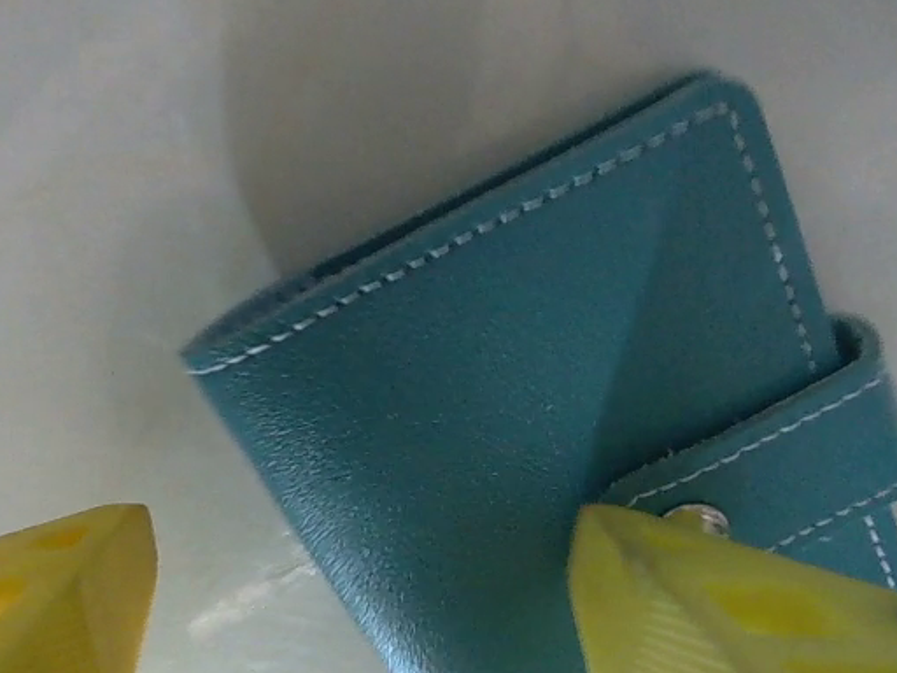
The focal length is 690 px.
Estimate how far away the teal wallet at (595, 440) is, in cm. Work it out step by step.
Physical size ≈ 8.1 cm
Edges: (324, 576), (844, 316)
Size in pixels = √((844 - 324)² + (576 - 316)²) = 581 px
Depth = focal length · physical size / size in pixels = 690 · 8.1 / 581 = 9.6 cm
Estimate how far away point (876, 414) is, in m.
0.089
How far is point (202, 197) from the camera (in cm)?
9.4
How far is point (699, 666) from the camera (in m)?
0.061
